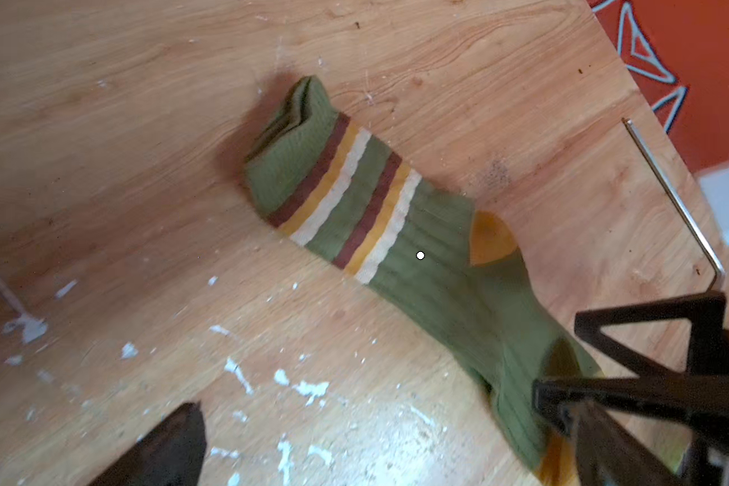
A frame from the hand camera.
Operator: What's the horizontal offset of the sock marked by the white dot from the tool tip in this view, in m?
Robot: right: 0.027 m
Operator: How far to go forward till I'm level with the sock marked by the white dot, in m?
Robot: ~0.154 m
